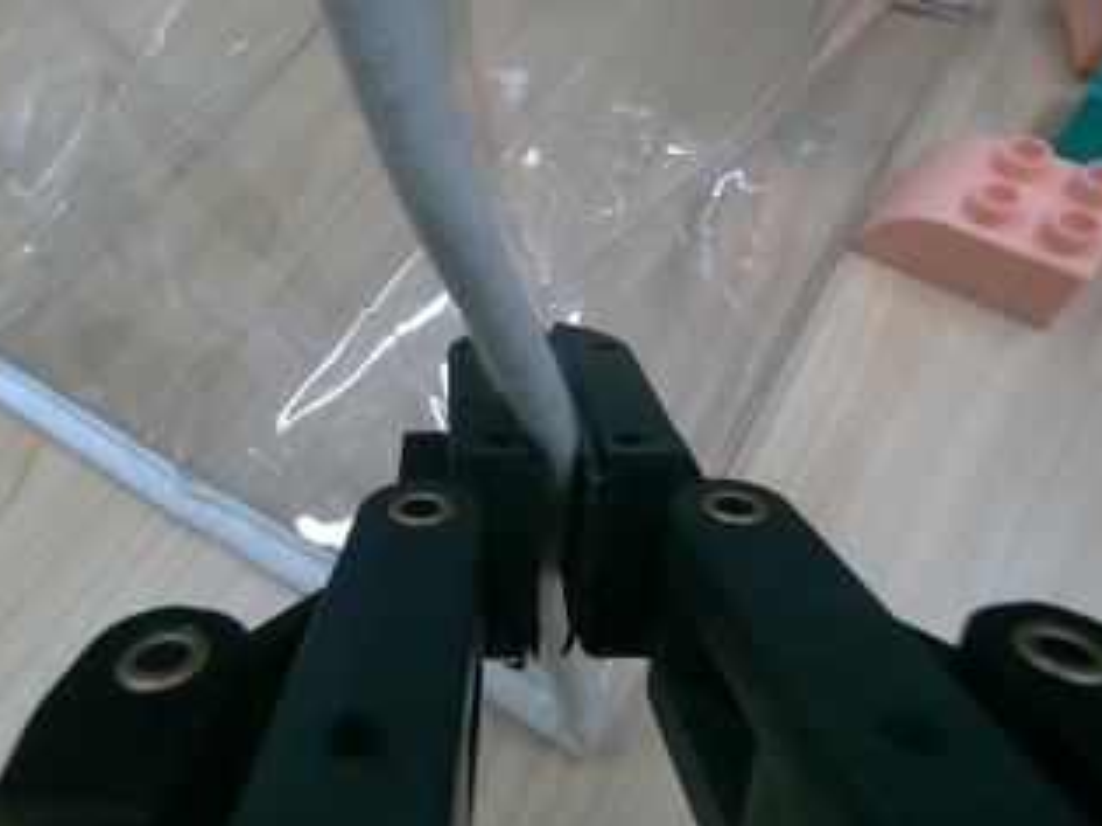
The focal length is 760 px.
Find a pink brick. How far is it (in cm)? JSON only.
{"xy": [998, 218], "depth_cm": 16.7}
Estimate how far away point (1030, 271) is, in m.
0.167
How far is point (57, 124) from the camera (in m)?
0.249
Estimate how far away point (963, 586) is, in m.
0.149
